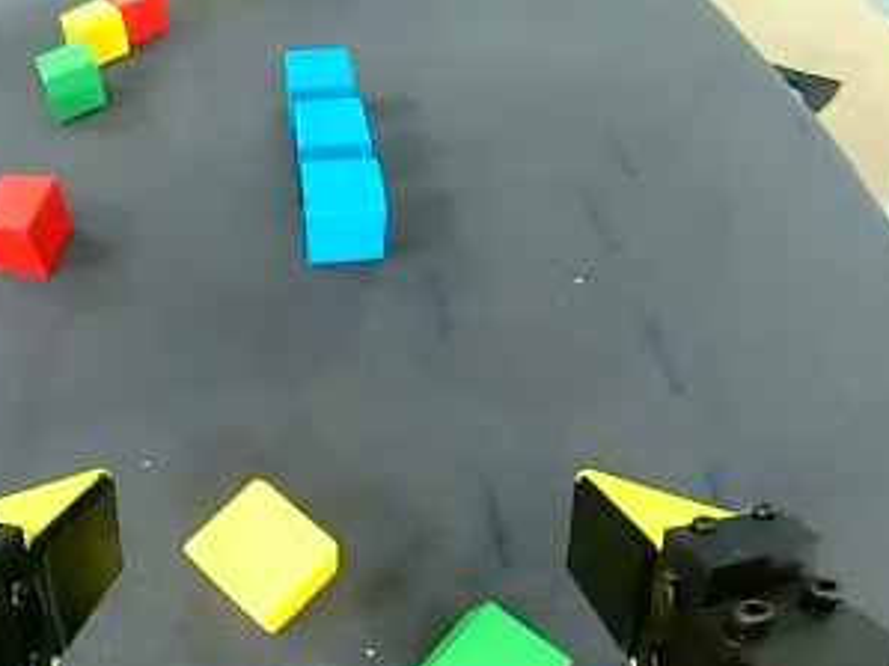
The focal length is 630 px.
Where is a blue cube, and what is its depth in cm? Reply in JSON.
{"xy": [343, 194], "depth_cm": 23.4}
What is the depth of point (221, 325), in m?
0.229
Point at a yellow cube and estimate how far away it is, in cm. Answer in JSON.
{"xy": [260, 548], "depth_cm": 14.9}
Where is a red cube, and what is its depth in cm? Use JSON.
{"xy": [22, 224], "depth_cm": 22.0}
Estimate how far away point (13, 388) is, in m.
0.208
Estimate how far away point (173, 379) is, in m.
0.214
